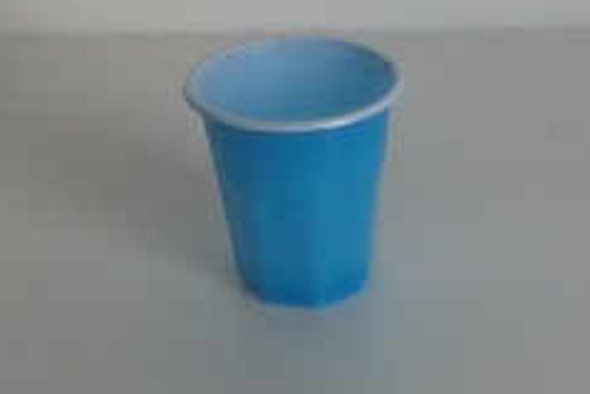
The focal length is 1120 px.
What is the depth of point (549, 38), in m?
0.617
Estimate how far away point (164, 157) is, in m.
0.508
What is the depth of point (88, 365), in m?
0.382
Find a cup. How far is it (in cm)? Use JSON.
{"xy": [293, 97], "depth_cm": 41.9}
